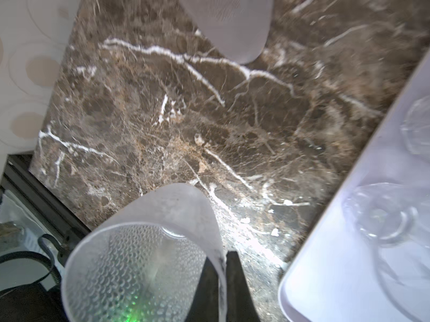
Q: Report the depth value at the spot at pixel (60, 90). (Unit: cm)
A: 33.7 centimetres.
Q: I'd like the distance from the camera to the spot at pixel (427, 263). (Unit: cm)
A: 17.4 centimetres.
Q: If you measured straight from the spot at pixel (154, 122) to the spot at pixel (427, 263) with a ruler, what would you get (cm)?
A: 35.5 centimetres.
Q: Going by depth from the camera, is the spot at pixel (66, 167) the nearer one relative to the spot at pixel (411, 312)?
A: No.
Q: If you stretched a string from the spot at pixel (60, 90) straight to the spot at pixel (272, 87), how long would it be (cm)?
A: 37.0 centimetres.
